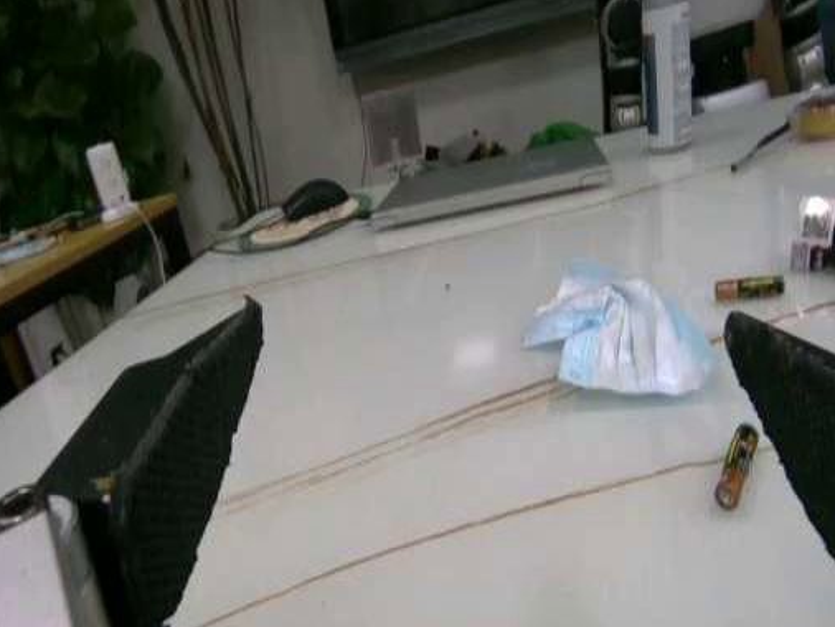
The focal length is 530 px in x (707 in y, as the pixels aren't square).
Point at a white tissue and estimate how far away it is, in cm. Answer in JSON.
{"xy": [632, 344], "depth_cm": 34.8}
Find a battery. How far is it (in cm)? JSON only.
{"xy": [743, 446], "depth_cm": 24.6}
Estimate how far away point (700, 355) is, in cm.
31.6
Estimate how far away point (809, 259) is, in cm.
37.3
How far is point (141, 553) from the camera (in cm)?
7.3
